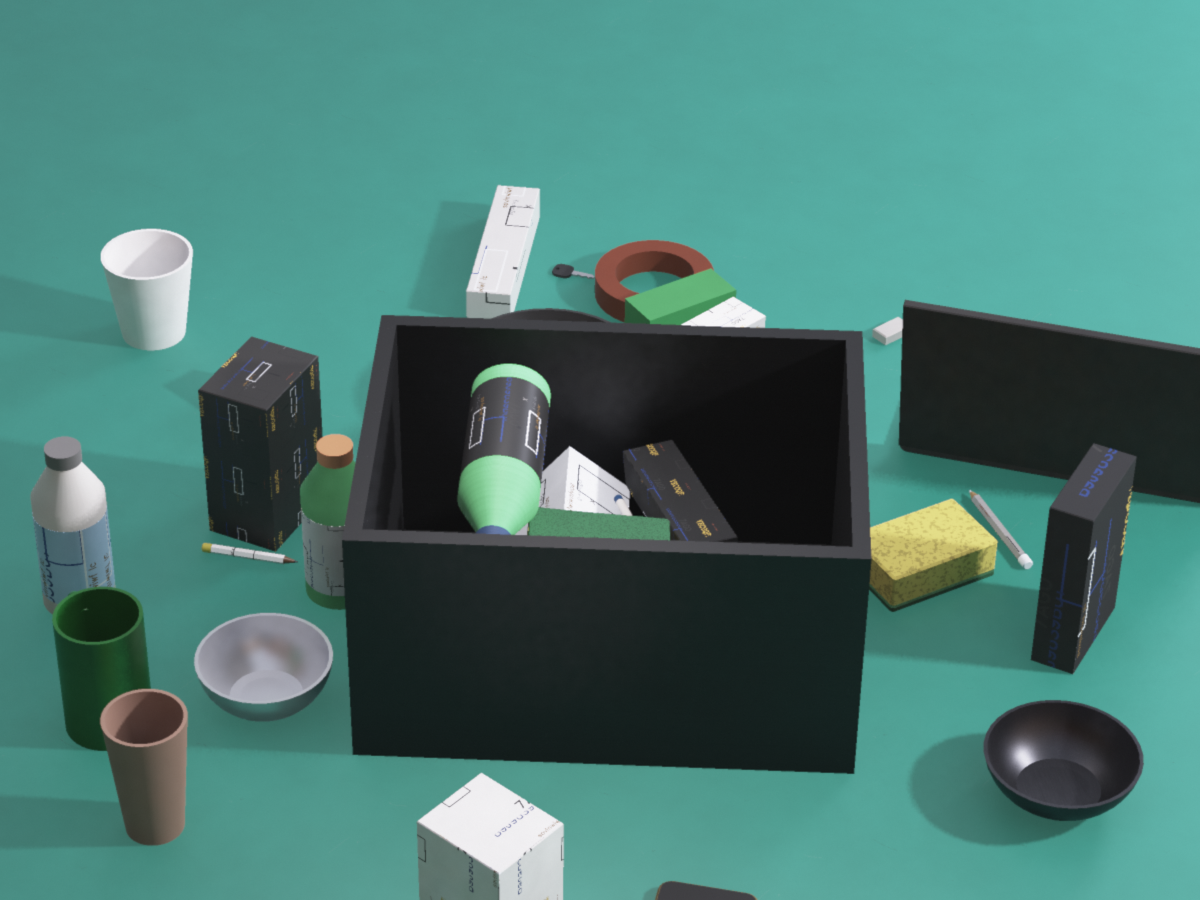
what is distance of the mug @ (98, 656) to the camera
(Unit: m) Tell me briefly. The mug @ (98, 656) has a depth from the camera of 2.44 meters.
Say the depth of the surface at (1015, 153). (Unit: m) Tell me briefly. From the viewpoint of this photo, the surface at (1015, 153) is 3.24 meters away.
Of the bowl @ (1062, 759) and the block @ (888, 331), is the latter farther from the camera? Yes.
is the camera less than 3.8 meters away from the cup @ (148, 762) Yes.
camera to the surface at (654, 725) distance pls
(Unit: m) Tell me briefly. From the lens, the surface at (654, 725) is about 2.46 meters away.
